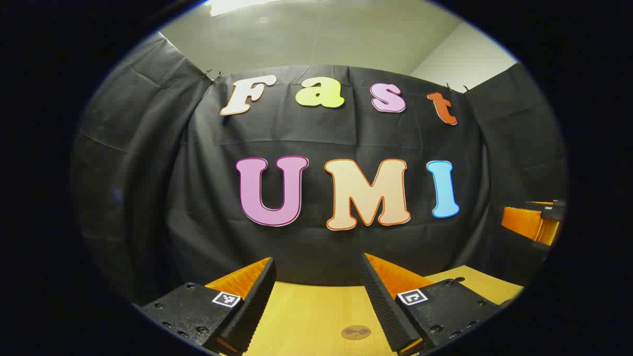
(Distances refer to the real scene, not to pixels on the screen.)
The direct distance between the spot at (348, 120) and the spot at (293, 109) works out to 26.4 centimetres.
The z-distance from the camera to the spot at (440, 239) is 59.4 centimetres.
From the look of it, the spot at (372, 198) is 64.6 centimetres from the camera.
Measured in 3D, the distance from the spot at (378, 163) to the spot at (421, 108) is 47.7 centimetres.
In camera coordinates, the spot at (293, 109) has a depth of 73.5 centimetres.
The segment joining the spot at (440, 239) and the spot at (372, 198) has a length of 44.2 centimetres.
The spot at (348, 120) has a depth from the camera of 71.1 centimetres.
